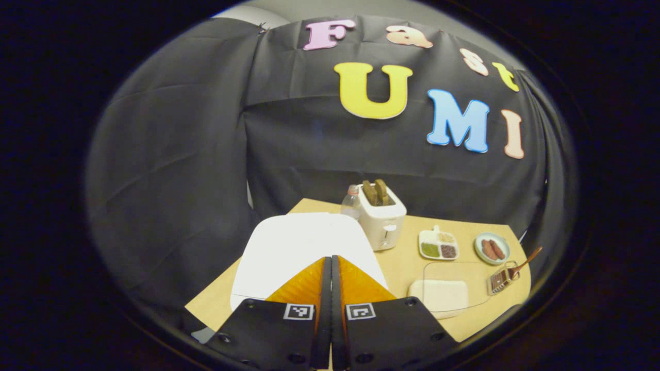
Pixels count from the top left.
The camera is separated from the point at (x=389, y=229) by 47.9 centimeters.
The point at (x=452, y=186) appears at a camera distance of 69.0 centimeters.
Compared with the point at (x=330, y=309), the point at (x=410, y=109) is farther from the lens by 53.1 centimeters.
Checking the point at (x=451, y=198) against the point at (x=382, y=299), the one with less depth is the point at (x=382, y=299).
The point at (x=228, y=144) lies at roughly 72.1 centimeters from the camera.
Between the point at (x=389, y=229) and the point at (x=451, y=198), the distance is 53.6 centimeters.
